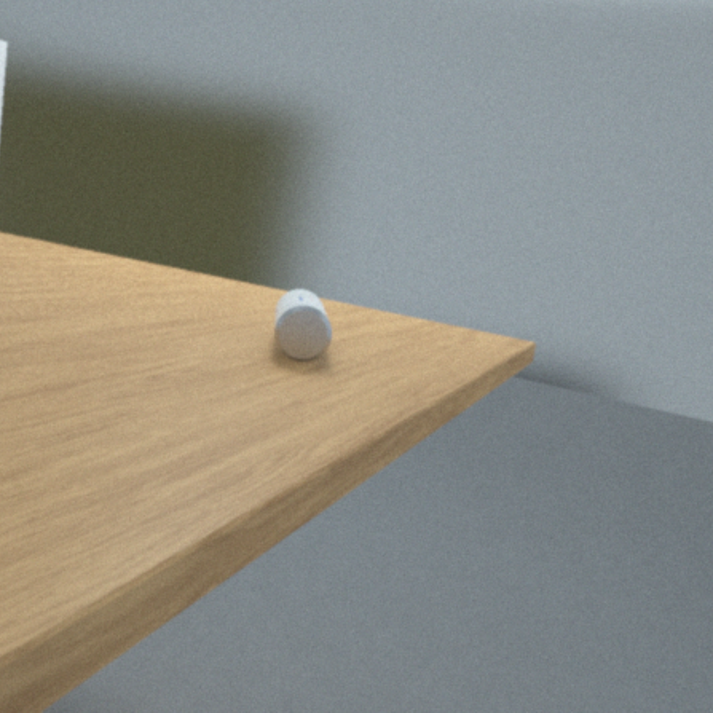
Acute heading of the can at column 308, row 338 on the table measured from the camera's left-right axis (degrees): 84
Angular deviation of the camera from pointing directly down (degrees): 79
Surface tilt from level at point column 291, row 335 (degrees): 90
